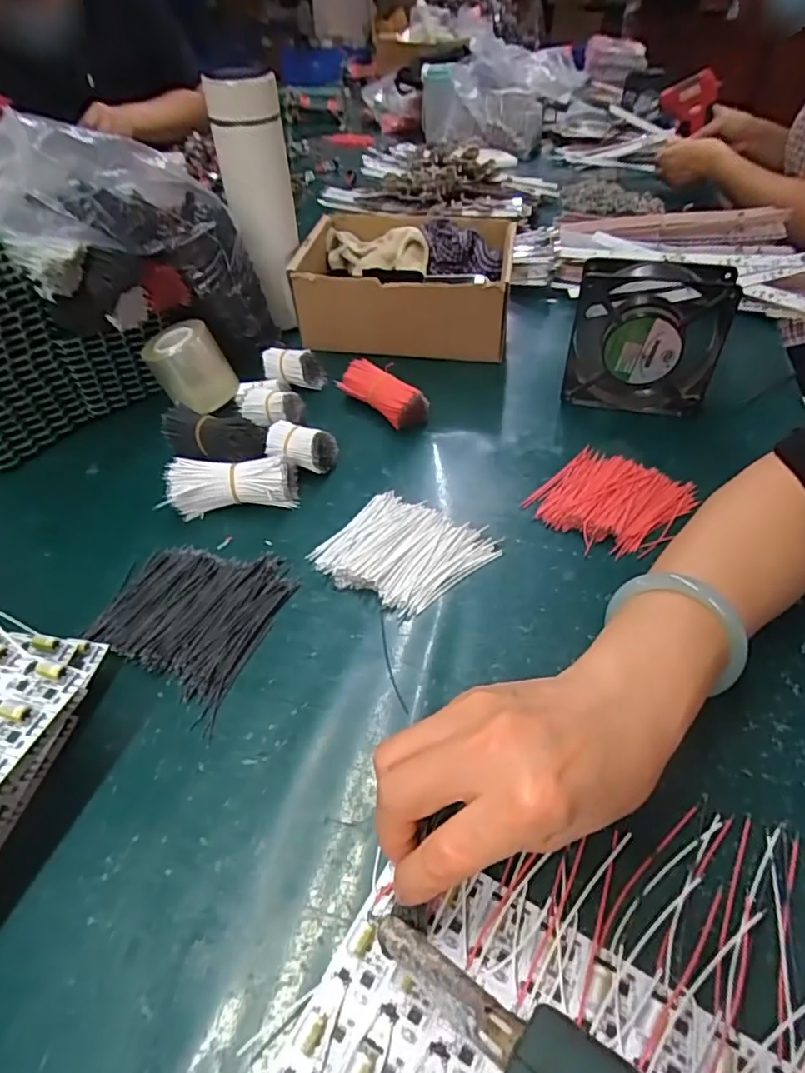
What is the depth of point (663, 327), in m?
0.472
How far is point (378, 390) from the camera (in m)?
0.507
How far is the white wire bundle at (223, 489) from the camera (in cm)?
43.7
